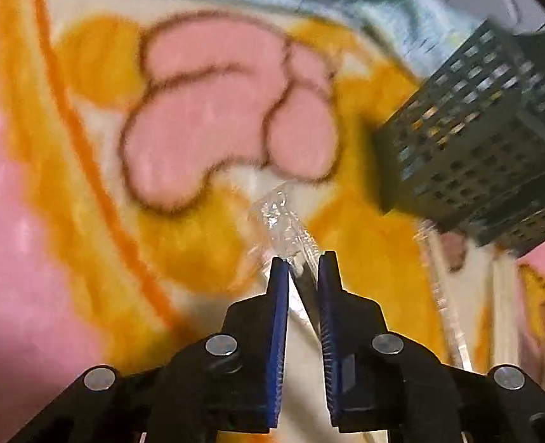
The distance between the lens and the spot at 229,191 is 19.2 cm.
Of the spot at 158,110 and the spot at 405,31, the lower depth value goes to the spot at 158,110.
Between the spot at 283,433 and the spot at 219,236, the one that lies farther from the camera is the spot at 219,236.
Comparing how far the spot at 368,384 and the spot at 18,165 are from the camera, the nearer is the spot at 368,384.
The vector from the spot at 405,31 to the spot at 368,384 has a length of 37.8 cm.
